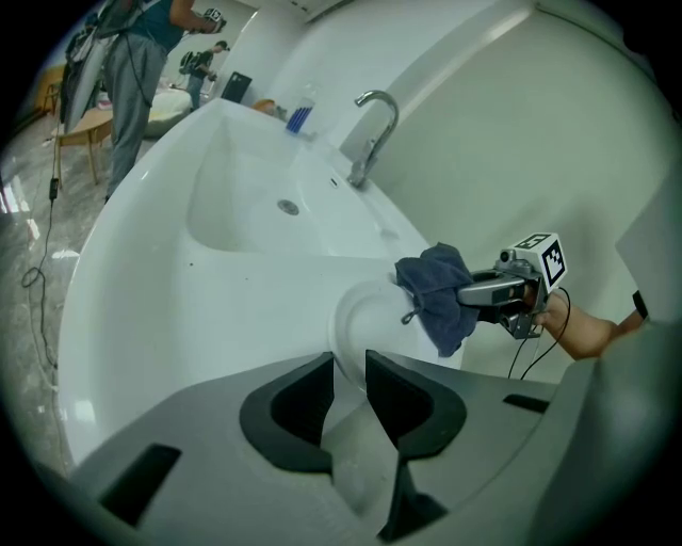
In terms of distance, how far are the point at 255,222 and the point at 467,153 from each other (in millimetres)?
743

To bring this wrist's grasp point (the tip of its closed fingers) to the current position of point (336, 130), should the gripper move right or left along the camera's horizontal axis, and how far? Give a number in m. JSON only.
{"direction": "left", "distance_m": 0.049}

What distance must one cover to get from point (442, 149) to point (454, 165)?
87mm

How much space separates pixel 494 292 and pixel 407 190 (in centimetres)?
56.4

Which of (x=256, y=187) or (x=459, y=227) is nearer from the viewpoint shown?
(x=256, y=187)

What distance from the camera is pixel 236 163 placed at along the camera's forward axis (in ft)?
1.27

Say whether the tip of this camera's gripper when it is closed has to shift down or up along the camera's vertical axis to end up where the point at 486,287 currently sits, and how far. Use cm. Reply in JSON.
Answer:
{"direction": "up", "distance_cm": 3.4}

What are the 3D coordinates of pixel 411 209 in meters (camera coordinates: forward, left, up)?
(0.589, -0.264, 0.251)

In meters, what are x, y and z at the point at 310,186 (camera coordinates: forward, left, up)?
(0.479, 0.112, 0.281)

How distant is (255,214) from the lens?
1.145 feet

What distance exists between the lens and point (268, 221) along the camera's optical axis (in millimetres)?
365

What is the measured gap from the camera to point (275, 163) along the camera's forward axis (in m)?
0.52

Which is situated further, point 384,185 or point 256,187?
point 384,185

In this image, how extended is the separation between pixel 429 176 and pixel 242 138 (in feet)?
2.30

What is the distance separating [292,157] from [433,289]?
660mm

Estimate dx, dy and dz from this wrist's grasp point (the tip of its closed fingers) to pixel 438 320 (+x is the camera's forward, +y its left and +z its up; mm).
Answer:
(84, -117, -11)

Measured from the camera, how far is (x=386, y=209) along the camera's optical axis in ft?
1.48

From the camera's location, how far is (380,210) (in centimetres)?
45.4

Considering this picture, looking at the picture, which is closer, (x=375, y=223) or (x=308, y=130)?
(x=375, y=223)

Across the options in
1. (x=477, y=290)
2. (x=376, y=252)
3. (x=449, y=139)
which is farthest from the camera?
(x=449, y=139)

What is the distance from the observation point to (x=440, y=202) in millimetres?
520

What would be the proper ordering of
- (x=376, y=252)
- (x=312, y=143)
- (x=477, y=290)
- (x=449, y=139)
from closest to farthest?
(x=477, y=290) → (x=376, y=252) → (x=449, y=139) → (x=312, y=143)

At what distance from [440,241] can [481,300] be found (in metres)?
0.43

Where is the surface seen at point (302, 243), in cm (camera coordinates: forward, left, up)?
(39.4, 10.9, 7.3)

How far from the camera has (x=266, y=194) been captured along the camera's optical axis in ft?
1.35

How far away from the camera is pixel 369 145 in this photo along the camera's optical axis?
38.9 cm

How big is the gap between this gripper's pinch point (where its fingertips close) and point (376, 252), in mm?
265
